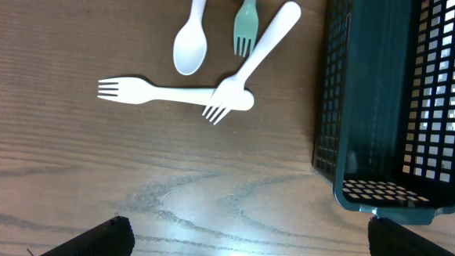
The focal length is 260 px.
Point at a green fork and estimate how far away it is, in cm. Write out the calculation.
Location: (247, 16)
Endpoints: (234, 27), (257, 29)
Apparent span = sqrt((257 - 234)^2 + (29 - 27)^2) = 23 px
Real span ≈ 2.5 cm
Depth = focal length * real span / apparent span = 260 * 2.5 / 23 = 28.3 cm
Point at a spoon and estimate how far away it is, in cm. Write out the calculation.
Location: (191, 43)
Endpoints: (175, 37), (205, 37)
Apparent span = 205 - 175 = 30 px
Real span ≈ 3.0 cm
Depth = focal length * real span / apparent span = 260 * 3.0 / 30 = 26.0 cm
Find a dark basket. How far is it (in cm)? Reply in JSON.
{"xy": [406, 46], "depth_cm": 29.8}
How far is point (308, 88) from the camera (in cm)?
29.0
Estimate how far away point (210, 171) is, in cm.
28.1
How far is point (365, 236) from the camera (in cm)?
31.2
